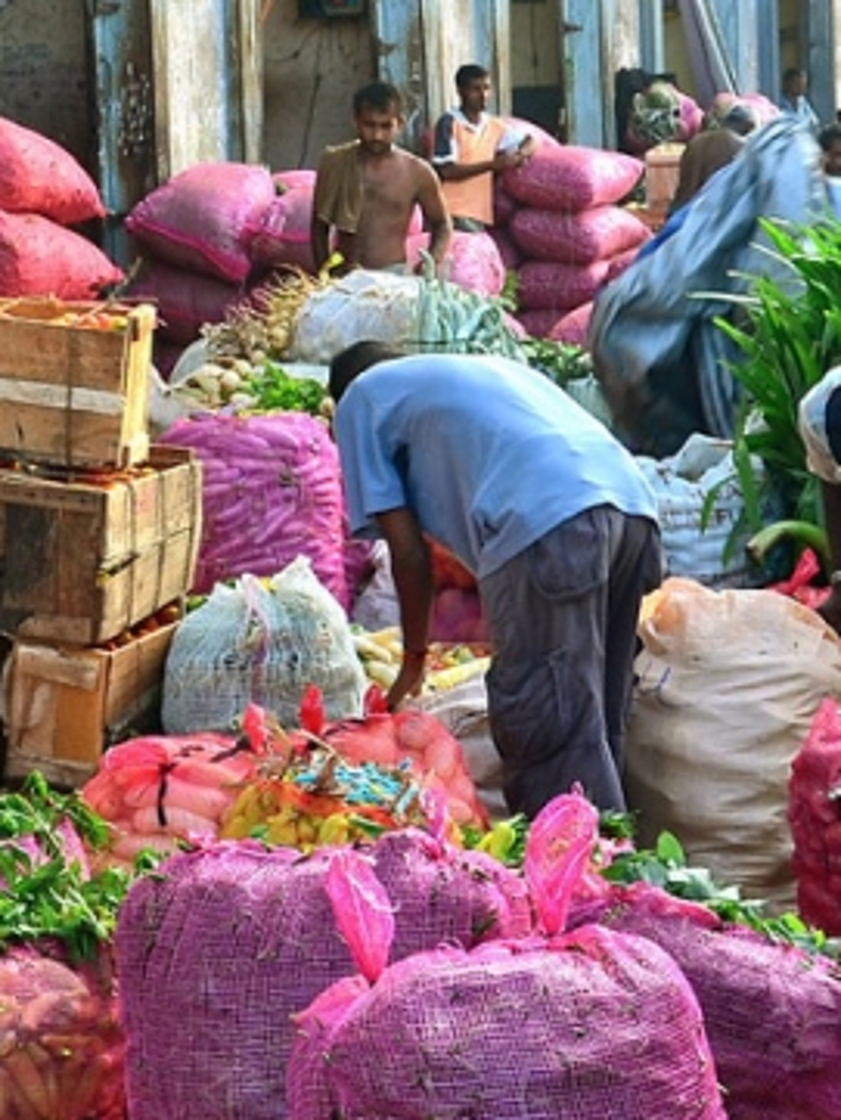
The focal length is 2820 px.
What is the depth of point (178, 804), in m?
5.12
